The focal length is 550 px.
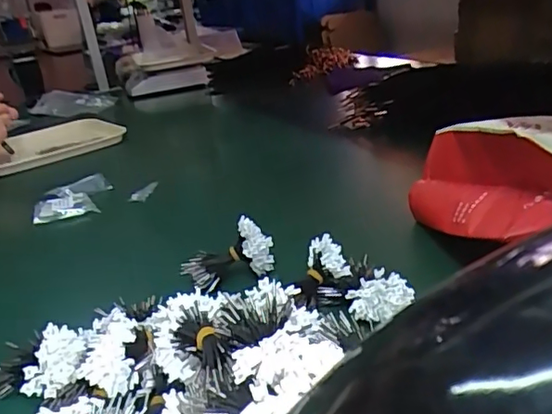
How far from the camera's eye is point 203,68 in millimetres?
1624

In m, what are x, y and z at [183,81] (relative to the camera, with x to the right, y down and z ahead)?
(-0.263, -0.354, 1.567)

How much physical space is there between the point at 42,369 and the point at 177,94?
49.86 inches

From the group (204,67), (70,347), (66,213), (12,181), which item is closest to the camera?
(70,347)

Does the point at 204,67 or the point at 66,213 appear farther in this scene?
the point at 204,67

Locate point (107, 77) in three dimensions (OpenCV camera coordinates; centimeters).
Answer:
(-58.6, -44.8, 192.5)

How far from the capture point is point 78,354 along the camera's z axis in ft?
1.410

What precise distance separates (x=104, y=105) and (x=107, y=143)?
385mm

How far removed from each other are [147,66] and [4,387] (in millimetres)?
1216

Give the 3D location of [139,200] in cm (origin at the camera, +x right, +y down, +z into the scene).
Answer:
(-21.3, -1.1, 86.5)

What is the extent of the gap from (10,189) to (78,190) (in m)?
0.232

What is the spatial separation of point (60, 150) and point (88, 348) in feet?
2.358

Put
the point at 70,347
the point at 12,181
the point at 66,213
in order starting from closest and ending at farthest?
1. the point at 70,347
2. the point at 66,213
3. the point at 12,181

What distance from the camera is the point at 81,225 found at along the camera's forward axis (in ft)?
2.679

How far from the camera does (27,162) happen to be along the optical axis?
1.041m

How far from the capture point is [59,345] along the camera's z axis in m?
0.431

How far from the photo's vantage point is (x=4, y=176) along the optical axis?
3.430ft

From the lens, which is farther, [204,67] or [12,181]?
[204,67]

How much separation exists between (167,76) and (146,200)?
2.619ft

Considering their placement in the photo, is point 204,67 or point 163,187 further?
point 204,67

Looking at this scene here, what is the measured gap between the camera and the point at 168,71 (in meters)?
1.545

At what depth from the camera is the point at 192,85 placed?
5.176 feet

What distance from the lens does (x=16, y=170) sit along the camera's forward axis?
1.050 metres
